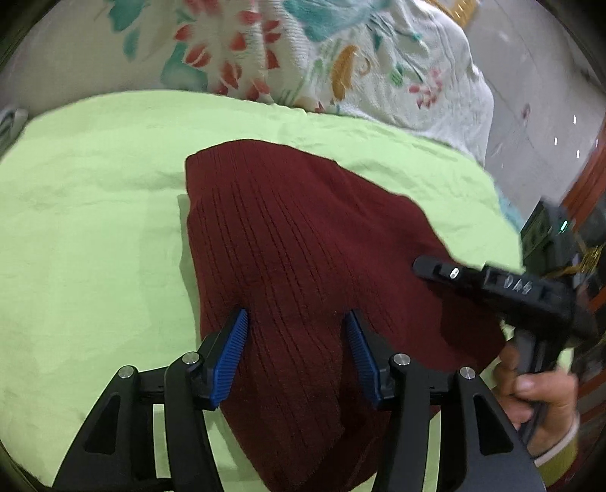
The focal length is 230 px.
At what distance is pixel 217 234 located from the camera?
5.49 inches

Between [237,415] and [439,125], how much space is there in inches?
28.00

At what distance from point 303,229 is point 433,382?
4.23 inches

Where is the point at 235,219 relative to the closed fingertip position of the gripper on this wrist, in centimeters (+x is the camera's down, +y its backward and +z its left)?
(-5.7, -1.1, 3.9)

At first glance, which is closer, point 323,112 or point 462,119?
point 323,112

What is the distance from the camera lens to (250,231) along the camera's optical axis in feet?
0.450

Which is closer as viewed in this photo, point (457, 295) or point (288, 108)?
point (457, 295)

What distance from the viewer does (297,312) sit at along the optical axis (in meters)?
0.119

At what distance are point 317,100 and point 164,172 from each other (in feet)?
0.995

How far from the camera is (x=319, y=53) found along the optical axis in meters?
0.294

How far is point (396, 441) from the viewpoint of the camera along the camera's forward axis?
42 millimetres

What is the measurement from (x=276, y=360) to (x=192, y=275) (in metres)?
0.106

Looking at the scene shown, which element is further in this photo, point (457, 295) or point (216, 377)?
point (457, 295)

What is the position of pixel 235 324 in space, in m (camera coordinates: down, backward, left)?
(0.032, -0.102, 0.029)

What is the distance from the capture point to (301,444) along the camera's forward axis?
0.088 metres

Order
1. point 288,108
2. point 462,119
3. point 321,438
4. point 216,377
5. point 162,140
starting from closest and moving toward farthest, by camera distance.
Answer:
point 216,377
point 321,438
point 162,140
point 288,108
point 462,119

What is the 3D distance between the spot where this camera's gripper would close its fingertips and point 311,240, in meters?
0.044

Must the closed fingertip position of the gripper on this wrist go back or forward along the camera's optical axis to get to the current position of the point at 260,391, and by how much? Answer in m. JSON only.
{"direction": "back", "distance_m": 0.029}

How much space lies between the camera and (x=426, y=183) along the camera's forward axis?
36.5 centimetres

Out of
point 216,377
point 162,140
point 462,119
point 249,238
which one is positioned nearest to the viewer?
point 216,377

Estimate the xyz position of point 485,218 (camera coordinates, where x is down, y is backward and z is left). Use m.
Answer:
(-0.084, -0.412, -0.436)

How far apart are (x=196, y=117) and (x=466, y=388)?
36.9cm

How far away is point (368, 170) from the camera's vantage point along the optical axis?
31.4cm

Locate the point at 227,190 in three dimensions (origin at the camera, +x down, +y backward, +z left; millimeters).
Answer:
(-45, -153, 49)

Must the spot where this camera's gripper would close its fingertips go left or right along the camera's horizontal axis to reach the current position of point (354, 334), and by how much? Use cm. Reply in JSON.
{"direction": "right", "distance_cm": 2.6}

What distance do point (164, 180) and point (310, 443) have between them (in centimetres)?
25.1

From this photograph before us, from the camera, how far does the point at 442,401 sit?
2.45 inches
